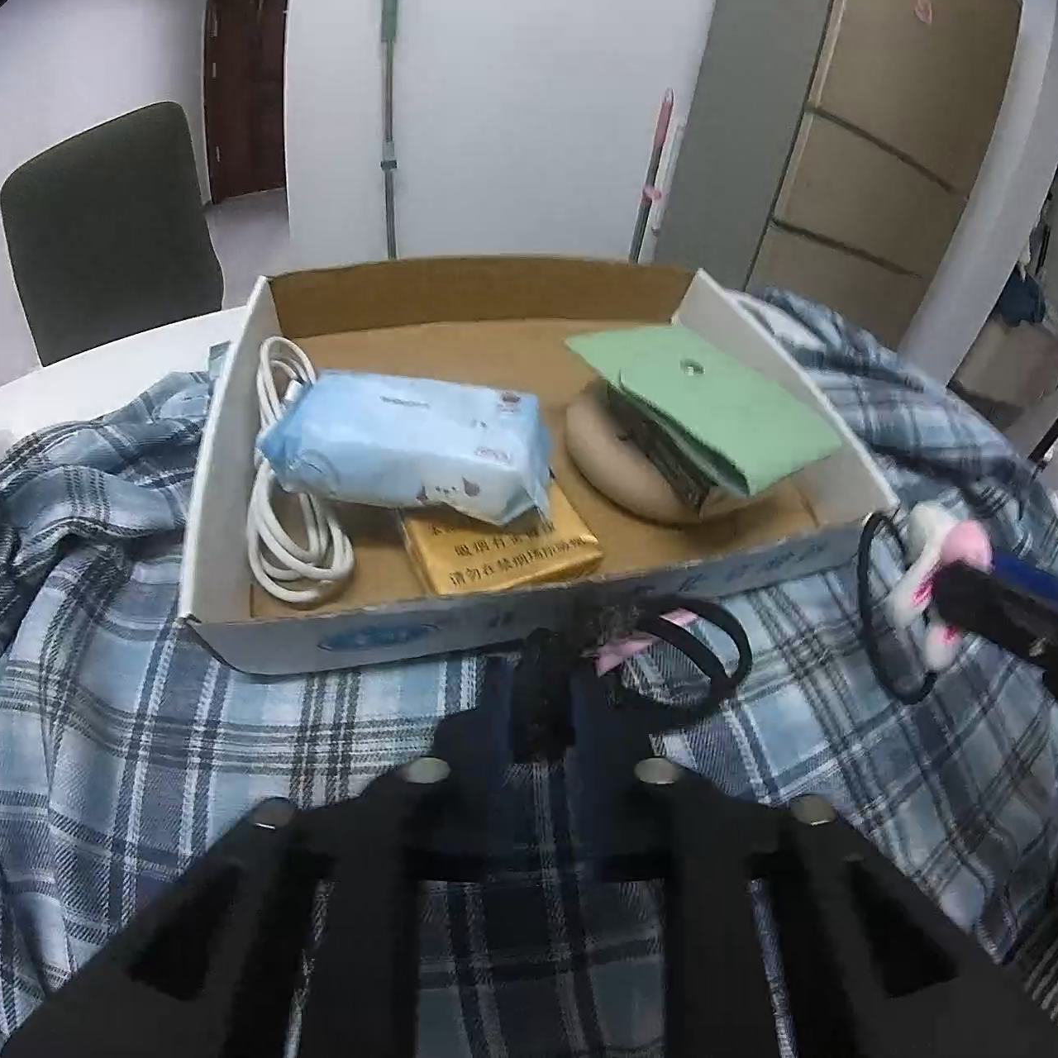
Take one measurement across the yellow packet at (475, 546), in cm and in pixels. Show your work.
True size ≈ 5.4 cm
Edge pixels: (413, 559), (584, 525)
Apparent size = √((584 - 413)² + (559 - 525)²) = 174 px
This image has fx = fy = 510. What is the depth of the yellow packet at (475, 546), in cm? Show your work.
Distance from the camera = focal length · true size / apparent size = 510 · 5.4 / 174 = 15.8 cm
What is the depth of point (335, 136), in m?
0.81
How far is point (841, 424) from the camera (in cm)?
19.0
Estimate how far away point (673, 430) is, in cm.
15.8
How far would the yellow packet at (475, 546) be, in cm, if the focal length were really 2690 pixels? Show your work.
Distance from the camera = focal length · true size / apparent size = 2690 · 5.4 / 174 = 83.5 cm
